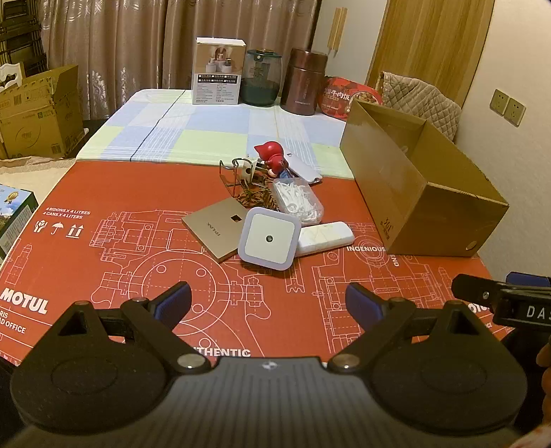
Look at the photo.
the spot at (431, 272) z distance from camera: 36 cm.
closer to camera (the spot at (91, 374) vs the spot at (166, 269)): The spot at (91, 374).
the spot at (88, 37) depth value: 101 cm.
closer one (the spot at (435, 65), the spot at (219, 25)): The spot at (435, 65).
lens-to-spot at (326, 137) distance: 64 cm.
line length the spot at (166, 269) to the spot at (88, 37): 174 cm.
